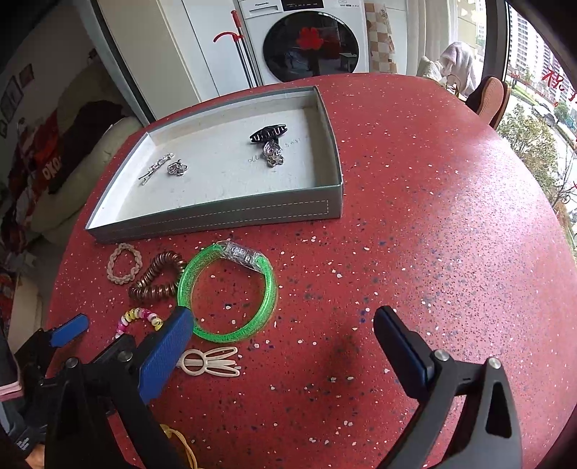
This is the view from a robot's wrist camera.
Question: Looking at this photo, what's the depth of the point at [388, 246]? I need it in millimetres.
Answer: Approximately 152 millimetres.

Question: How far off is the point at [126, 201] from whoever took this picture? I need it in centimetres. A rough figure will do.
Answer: It's 25 centimetres away.

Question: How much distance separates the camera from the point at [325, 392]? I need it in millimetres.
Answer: 112 millimetres or so.

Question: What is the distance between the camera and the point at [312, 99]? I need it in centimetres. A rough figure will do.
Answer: About 26 centimetres.

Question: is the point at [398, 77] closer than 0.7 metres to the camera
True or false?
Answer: true

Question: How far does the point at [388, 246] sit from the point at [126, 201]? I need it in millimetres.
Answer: Around 324 millimetres.

